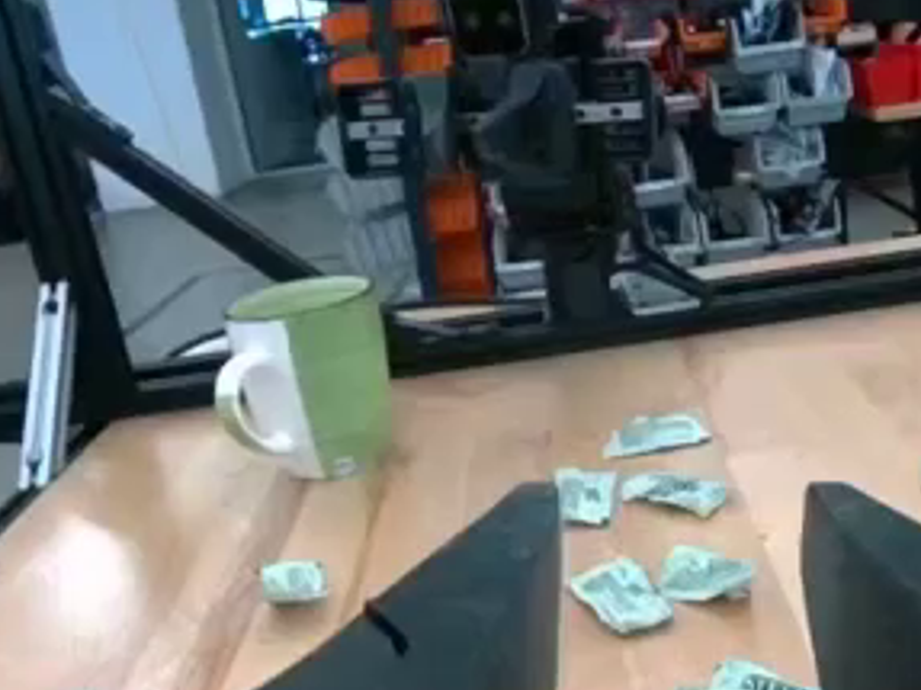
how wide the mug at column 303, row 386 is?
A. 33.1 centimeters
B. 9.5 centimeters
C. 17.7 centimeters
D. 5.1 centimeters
B
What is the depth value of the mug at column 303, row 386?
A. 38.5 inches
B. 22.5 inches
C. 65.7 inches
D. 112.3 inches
B
